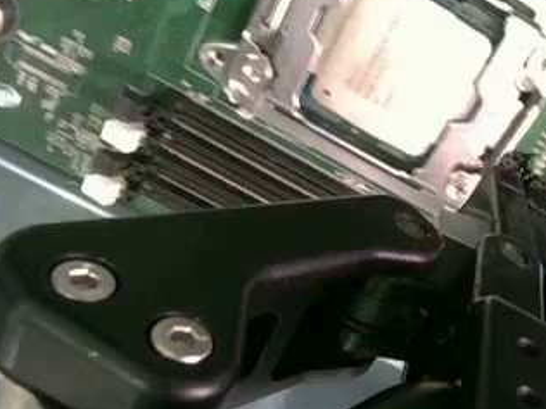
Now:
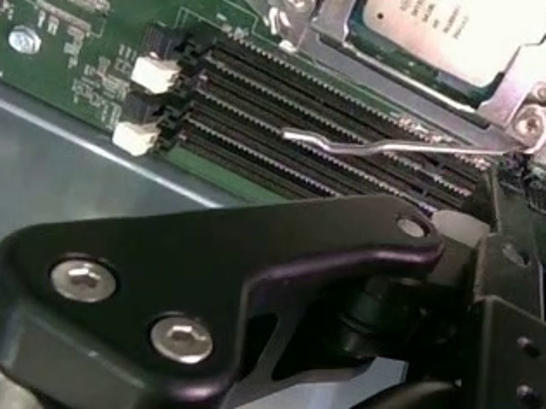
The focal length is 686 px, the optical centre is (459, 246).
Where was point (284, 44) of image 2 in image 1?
[241, 110]
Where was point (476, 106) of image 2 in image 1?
[410, 171]
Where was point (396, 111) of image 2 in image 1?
[342, 171]
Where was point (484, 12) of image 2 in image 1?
[418, 93]
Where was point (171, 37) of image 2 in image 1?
[140, 103]
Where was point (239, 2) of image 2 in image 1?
[202, 72]
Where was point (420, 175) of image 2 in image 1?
hidden
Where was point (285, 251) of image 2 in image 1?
on the gripper
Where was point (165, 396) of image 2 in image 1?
on the gripper
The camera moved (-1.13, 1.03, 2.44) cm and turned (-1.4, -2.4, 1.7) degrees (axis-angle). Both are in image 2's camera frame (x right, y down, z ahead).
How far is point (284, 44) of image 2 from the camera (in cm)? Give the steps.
Same point in image 1: (241, 110)
Lens distortion: small
With the camera's turn undone = (241, 110) rotated by (1.4, 2.4, -1.7) degrees = (267, 100)
Shift in y = 100 - 44 = 56 px
Pixels from centre = 100 - 246 = -146 px
Depth = (focal length × move down - pixels from centre × move ahead) / shift = (686 × 1.03 - (-146) × 2.44) / 56 = (706.58 - (-356.24)) / 56 = 1062.82 / 56 = 19.0 cm
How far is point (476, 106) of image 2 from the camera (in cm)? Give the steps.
Same point in image 1: (410, 171)
Lens distortion: small
With the camera's turn undone = (410, 171) rotated by (1.4, 2.4, -1.7) degrees = (436, 155)
Shift in y = 155 - 106 = 49 px
Pixels from centre = 155 - 246 = -91 px
Depth = (focal length × move down - pixels from centre × move ahead) / shift = (686 × 1.03 - (-91) × 2.44) / 49 = (706.58 - (-222.04)) / 49 = 928.62 / 49 = 19.0 cm
